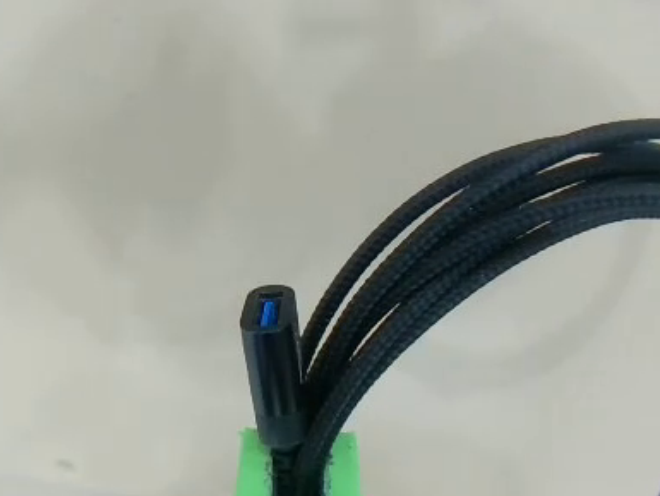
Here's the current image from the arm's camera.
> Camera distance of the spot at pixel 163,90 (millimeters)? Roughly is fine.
278
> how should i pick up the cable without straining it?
grip the connector's hard body gently
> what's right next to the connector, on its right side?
the loops of black cable
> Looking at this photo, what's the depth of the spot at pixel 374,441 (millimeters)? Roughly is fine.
345
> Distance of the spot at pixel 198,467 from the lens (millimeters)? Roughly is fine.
348
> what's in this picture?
a looped black braided cable with a blue-lined usb-style socket at its end, near something bright green, against a pale background.
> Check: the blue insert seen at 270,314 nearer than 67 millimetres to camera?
no
